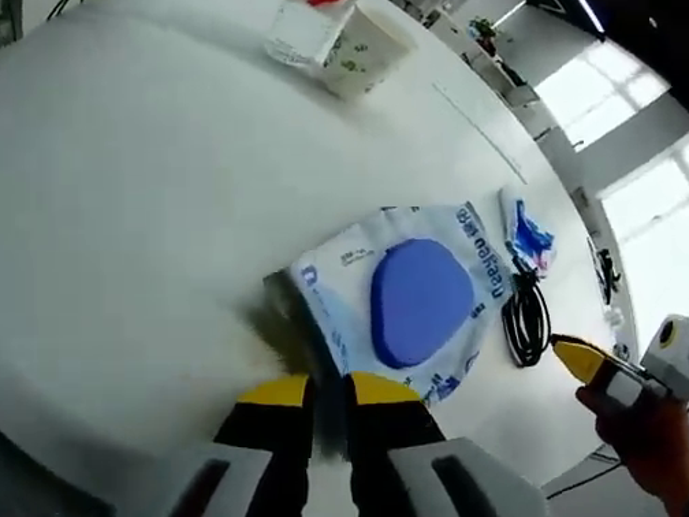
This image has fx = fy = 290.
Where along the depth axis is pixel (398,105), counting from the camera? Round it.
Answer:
0.30m
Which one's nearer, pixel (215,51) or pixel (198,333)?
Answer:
Pixel (198,333)
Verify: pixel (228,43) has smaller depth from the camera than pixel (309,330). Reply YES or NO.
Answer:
NO
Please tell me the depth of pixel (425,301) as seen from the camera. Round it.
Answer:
0.17m
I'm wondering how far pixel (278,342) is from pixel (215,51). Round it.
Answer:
0.23m
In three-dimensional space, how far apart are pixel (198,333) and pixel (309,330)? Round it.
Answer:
0.05m
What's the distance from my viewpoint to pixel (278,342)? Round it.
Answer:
0.13m
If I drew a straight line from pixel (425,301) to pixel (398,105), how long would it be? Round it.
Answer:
0.24m
